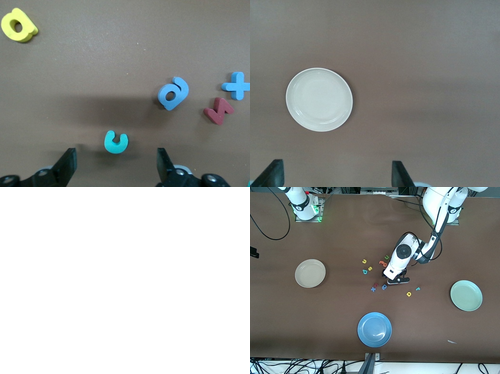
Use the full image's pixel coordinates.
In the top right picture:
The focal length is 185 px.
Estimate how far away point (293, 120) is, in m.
0.59
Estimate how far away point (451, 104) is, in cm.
55.5
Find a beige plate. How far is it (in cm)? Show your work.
Position in the image: (319, 99)
Endpoints: (285, 99), (352, 99)
Apparent span = 352 - 285 = 67 px
True span ≈ 19.9 cm
Depth = focal length * true span / apparent span = 185 * 19.9 / 67 = 54.9 cm
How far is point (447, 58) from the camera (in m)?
0.52
